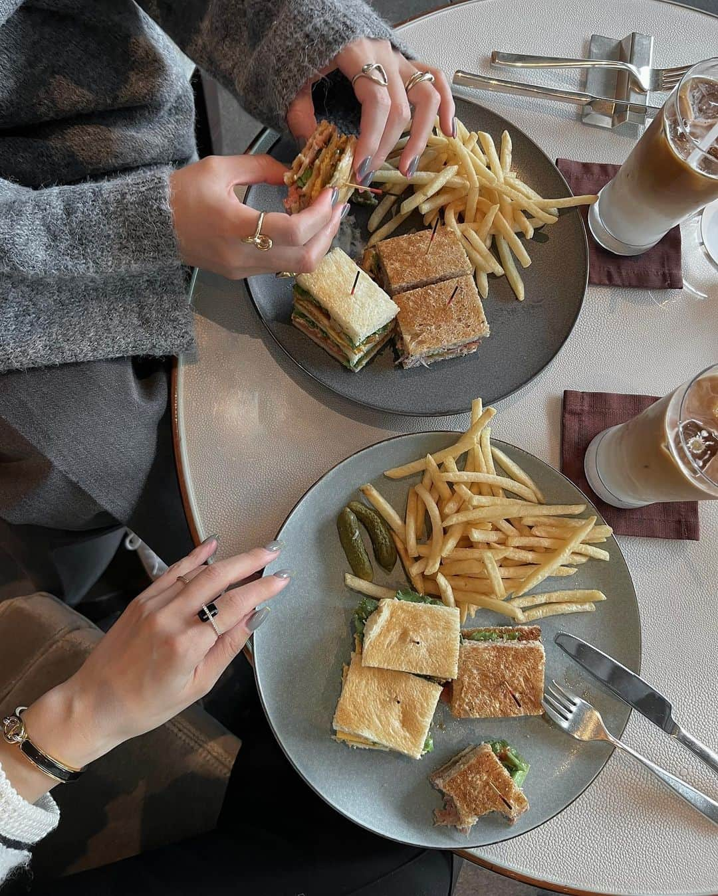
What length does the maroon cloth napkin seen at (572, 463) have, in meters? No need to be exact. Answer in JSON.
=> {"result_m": 0.13}
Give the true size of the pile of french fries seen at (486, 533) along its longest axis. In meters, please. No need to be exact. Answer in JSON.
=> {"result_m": 0.18}
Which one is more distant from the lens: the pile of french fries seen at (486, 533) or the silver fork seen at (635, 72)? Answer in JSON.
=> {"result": "silver fork"}
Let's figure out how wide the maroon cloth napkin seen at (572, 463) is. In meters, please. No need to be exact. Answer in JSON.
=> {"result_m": 0.08}
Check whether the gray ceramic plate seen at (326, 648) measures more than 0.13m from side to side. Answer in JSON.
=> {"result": true}
